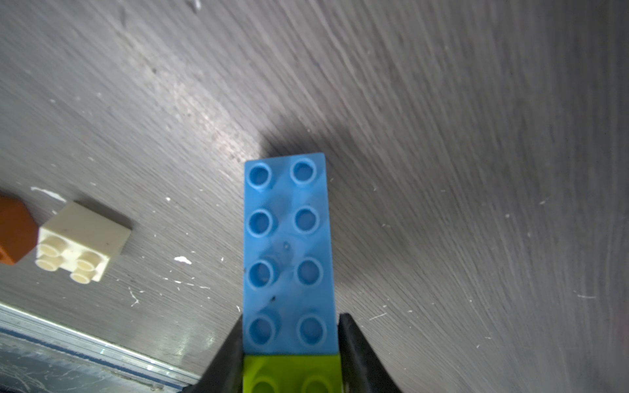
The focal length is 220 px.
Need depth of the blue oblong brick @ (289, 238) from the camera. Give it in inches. 2.8 inches
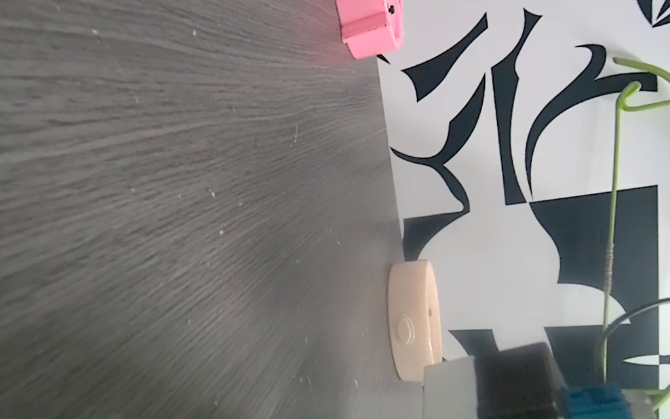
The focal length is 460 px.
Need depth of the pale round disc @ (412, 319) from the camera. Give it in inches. 18.2 inches
